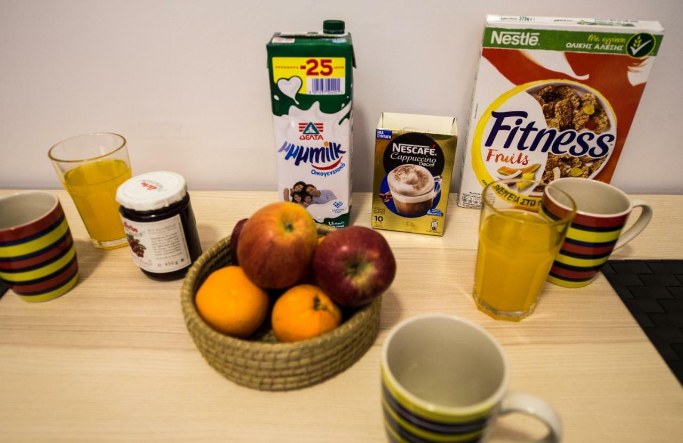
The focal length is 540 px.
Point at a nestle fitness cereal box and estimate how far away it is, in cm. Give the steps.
Position in the image: (555, 99)
Opposite edges: (458, 199), (644, 21)
Size in the image = √((644 − 458)² + (199 − 21)²) = 257 px
Real size ≈ 29.2 cm
Distance from the camera = focal length × real size / size in the image = 540 × 29.2 / 257 = 61.4 cm
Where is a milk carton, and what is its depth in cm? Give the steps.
Position in the image: (314, 120)
Opposite edges: (309, 32), (319, 223)
Size in the image = √((319 − 309)² + (223 − 32)²) = 191 px
Real size ≈ 20.1 cm
Distance from the camera = focal length × real size / size in the image = 540 × 20.1 / 191 = 56.8 cm
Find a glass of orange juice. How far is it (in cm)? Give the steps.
Position in the image: (517, 245)
Opposite edges: (497, 319), (534, 180)
Size in the image = √((534 − 497)² + (319 − 180)²) = 144 px
Real size ≈ 13.7 cm
Distance from the camera = focal length × real size / size in the image = 540 × 13.7 / 144 = 51.4 cm
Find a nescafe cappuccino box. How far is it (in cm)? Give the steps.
Position in the image: (413, 171)
Opposite edges: (406, 231), (419, 115)
Size in the image = √((419 − 406)² + (231 − 115)²) = 117 px
Real size ≈ 13.2 cm
Distance from the camera = focal length × real size / size in the image = 540 × 13.2 / 117 = 60.9 cm
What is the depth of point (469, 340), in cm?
40.9
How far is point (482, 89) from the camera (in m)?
0.62
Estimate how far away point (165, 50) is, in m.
0.64
